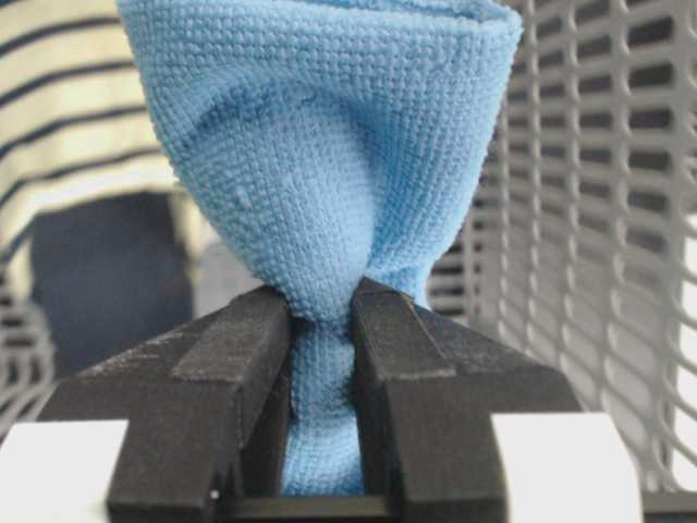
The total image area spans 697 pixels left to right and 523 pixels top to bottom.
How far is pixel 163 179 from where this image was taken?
297 millimetres

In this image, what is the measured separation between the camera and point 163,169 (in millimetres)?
297

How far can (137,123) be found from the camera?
294 mm

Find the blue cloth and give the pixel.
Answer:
(327,163)

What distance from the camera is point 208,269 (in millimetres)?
345

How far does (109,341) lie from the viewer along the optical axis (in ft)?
1.138

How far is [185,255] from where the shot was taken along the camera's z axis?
0.343 meters
